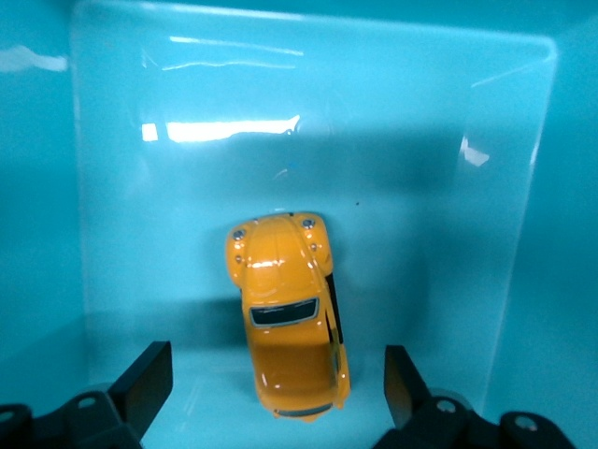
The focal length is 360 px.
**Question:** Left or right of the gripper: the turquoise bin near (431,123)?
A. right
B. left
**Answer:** A. right

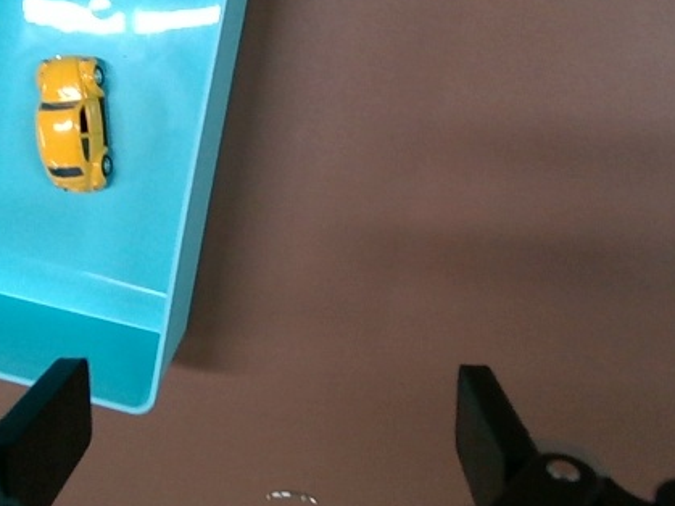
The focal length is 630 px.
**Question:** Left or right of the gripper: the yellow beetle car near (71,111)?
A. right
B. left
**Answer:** B. left

